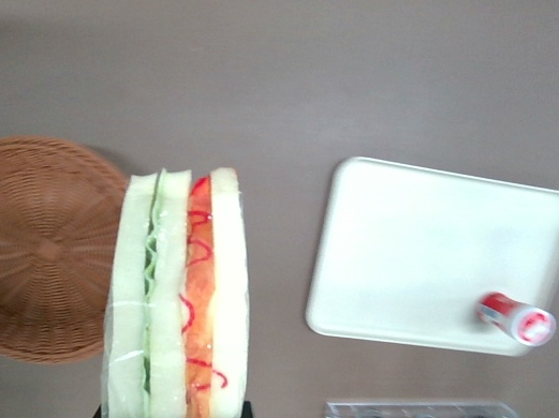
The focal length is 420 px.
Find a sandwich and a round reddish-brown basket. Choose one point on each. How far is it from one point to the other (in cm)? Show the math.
Sandwich: at (176, 326), depth ≈ 13.7 cm
Round reddish-brown basket: at (20, 217), depth ≈ 53.9 cm
Gap in the image plane ≈ 26.8 cm
Depth gap = 53.9 - 13.7 = 40.2 cm
Straight-line distance = √(gap in the image plane² + depth gap²) = √(26.8² + 40.2²) = 48.3 cm
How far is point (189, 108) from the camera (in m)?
0.541
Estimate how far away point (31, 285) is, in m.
0.560
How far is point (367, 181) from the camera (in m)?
0.580
